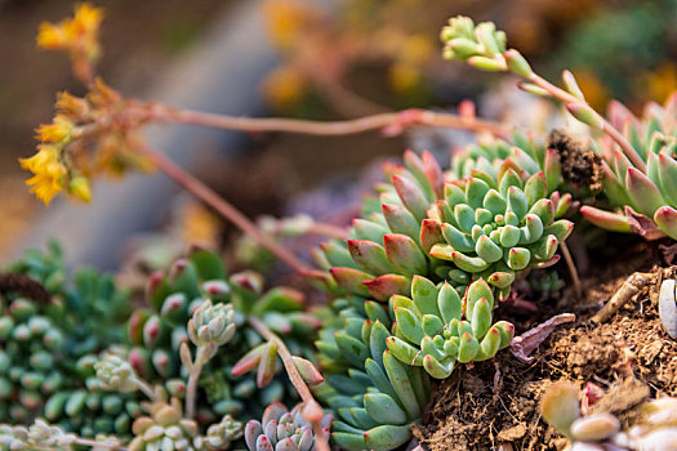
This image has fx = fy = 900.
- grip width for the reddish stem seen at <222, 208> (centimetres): 0.5
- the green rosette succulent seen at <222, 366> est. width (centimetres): 5.9
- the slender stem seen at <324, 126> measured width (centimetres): 0.5
